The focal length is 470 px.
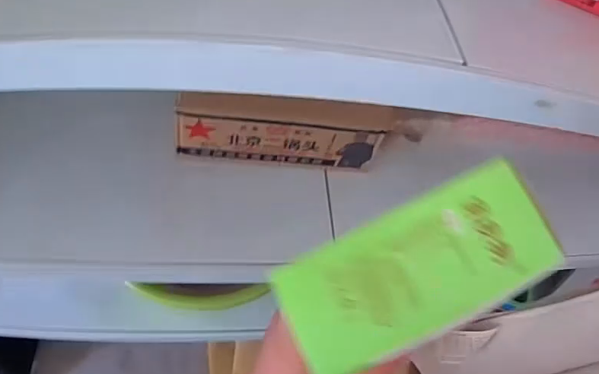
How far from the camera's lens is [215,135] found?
69.4 cm

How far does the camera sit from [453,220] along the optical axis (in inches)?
7.52

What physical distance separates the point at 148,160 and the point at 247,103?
0.645 ft

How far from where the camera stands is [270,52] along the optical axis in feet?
1.199

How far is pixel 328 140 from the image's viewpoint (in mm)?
720

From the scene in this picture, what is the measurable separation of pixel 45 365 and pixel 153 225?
874mm

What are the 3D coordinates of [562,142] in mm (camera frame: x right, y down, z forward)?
(533, -97, 844)

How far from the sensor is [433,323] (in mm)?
181

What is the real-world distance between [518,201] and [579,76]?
0.498 m

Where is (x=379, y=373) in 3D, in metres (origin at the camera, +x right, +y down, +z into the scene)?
(0.050, 0.118, 0.276)

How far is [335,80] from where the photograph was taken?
0.369m

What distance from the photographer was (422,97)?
381 mm

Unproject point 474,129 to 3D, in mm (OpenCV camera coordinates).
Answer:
(345, -118, 878)

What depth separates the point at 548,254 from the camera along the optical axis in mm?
182

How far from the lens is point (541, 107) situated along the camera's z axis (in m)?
0.400
